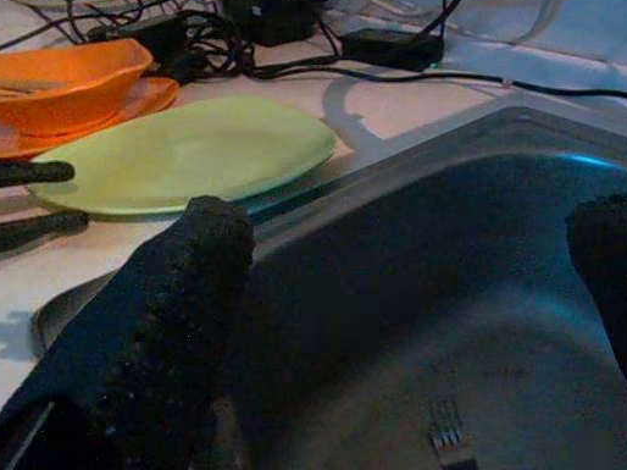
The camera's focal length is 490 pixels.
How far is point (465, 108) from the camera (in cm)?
49.8
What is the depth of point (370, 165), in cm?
40.5
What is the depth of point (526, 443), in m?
0.371
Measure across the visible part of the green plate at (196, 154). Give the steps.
Actual size ≈ 23.4 cm
Edges: (29, 187), (328, 129)
Size in the image = √((328 − 29)² + (187 − 129)²) = 305 px
